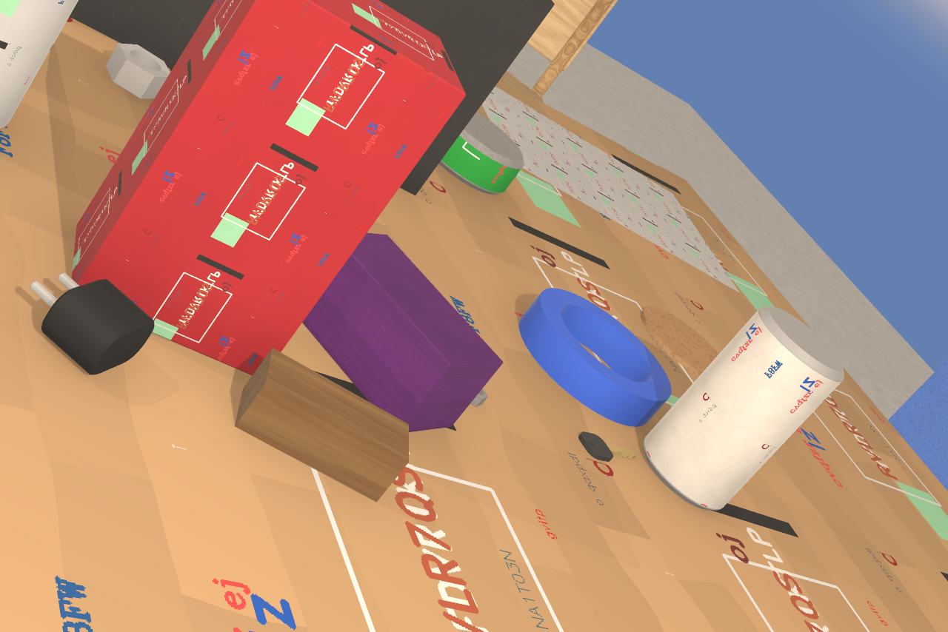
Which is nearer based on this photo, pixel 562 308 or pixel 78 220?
pixel 78 220

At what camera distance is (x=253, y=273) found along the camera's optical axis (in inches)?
23.10

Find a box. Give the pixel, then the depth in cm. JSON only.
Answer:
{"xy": [264, 168], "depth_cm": 55.9}

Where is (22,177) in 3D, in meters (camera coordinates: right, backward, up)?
(-0.218, -0.632, 0.067)

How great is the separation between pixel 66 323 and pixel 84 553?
0.112 m

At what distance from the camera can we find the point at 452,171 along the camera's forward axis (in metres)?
1.041

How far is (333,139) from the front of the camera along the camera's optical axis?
55.8 cm

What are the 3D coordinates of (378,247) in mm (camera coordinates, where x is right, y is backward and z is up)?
(-51, -702, 37)

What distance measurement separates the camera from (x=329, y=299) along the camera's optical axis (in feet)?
2.234

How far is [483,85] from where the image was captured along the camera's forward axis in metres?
0.916

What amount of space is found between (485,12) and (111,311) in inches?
16.97

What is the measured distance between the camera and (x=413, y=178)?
3.103 ft

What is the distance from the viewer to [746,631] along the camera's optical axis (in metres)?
0.727

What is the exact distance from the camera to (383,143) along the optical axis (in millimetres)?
564

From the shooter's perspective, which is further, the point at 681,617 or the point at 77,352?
the point at 681,617

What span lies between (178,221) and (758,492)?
50.0 cm

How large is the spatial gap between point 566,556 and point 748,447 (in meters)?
0.180

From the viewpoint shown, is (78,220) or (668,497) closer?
(78,220)

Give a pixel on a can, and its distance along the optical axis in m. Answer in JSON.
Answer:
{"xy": [742, 408], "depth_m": 0.788}
